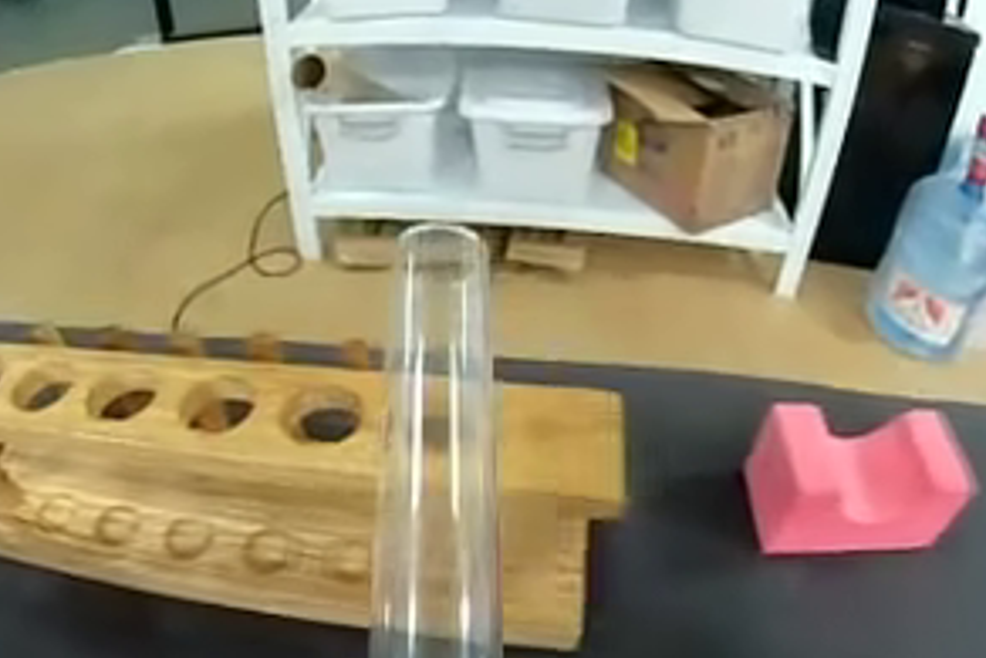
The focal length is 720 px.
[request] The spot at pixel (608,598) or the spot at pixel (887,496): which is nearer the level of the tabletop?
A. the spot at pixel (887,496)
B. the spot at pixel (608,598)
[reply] B. the spot at pixel (608,598)
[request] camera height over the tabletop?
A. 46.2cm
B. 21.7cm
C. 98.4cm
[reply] B. 21.7cm
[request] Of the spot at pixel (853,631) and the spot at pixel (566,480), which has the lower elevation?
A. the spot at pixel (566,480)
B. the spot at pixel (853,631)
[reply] B. the spot at pixel (853,631)
